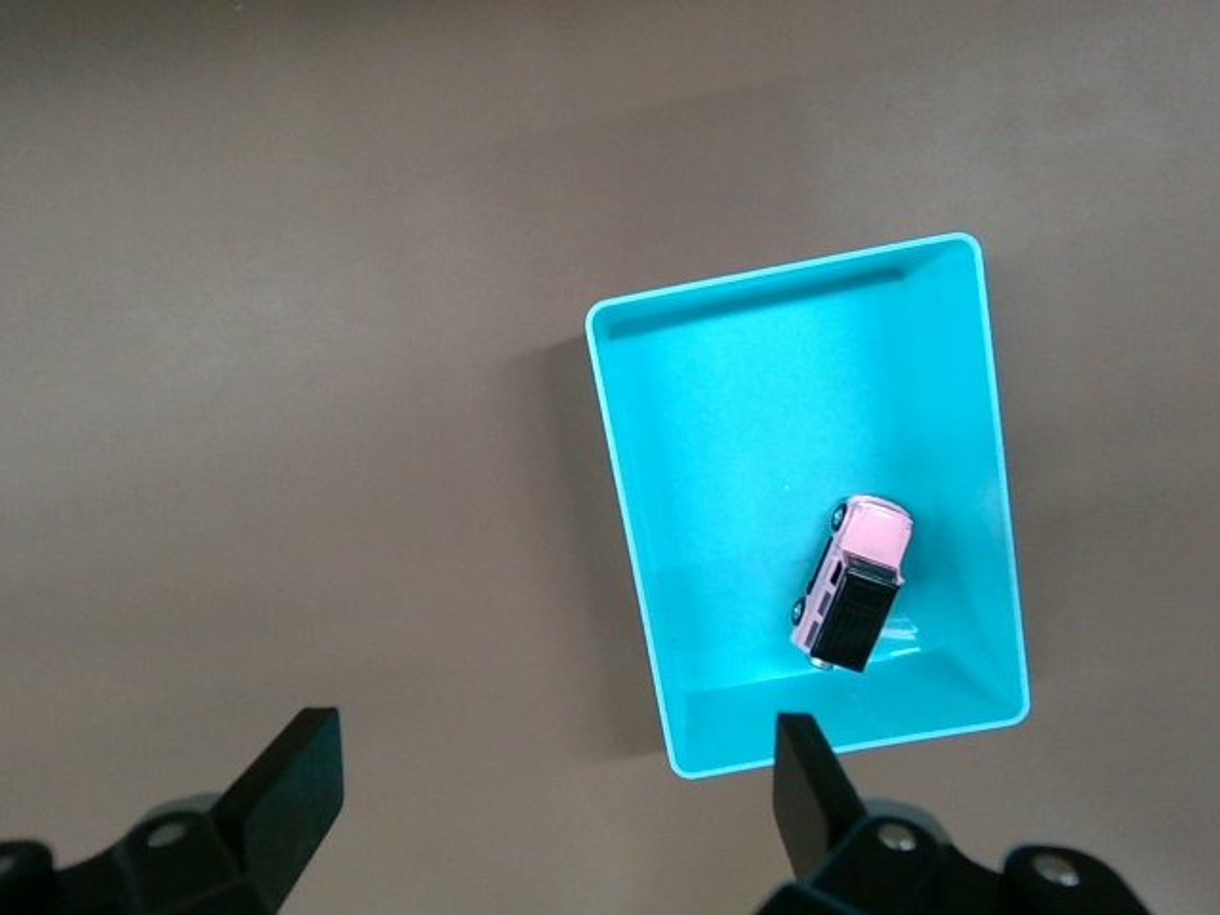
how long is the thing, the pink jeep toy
about 0.126 meters
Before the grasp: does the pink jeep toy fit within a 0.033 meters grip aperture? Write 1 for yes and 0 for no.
0
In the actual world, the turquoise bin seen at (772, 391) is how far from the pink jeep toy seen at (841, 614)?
about 0.167 meters
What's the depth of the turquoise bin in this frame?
about 0.546 meters
